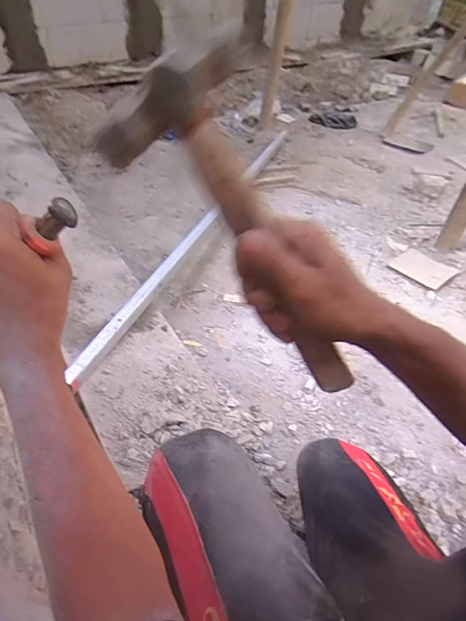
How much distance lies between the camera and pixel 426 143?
216.9cm

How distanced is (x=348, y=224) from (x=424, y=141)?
2.915ft

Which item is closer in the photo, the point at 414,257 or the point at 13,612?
the point at 13,612

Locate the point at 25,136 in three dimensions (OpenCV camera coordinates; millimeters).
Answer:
(-933, -768, 1803)

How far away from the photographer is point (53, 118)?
2044 mm

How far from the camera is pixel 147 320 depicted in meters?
1.041

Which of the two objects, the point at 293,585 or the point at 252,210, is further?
the point at 293,585

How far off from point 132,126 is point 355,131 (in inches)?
89.58

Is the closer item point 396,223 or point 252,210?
point 252,210

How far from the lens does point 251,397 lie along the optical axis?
1.017 metres

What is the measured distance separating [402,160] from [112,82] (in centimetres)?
161.3

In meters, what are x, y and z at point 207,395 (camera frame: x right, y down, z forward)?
(-0.059, 0.199, 0.894)

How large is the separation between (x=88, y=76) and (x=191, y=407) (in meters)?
2.269

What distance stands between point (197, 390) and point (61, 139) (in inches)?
64.60

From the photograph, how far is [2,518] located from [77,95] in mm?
2410

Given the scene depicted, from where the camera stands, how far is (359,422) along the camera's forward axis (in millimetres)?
975

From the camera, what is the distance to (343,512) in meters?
0.594

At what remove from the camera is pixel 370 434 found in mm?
955

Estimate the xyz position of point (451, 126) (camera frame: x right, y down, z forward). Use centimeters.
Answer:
(108.6, -90.5, 230.8)

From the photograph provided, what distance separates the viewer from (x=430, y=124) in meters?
2.310

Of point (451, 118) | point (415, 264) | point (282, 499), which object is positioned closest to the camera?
point (282, 499)

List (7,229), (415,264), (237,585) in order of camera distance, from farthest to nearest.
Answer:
(415,264), (237,585), (7,229)

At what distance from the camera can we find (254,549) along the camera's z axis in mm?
367
